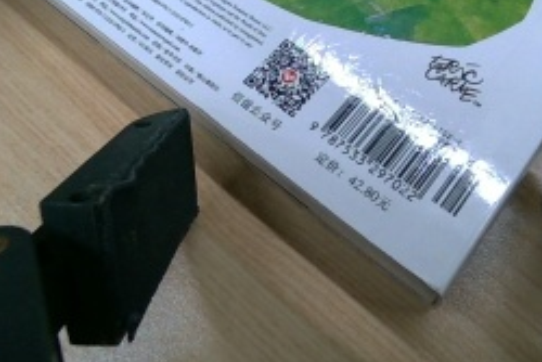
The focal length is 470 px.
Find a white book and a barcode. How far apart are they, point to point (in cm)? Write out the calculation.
White book: at (371, 9), depth ≈ 11.1 cm
Barcode: at (413, 159), depth ≈ 9.5 cm
Difference in the image plane ≈ 3.5 cm
Depth difference = 11.1 - 9.5 = 1.6 cm
Total distance = √(difference in the image plane² + depth difference²) = √(3.5² + 1.6²) = 3.8 cm
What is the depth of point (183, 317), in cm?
9.5
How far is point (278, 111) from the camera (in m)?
0.10
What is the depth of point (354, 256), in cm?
9.9
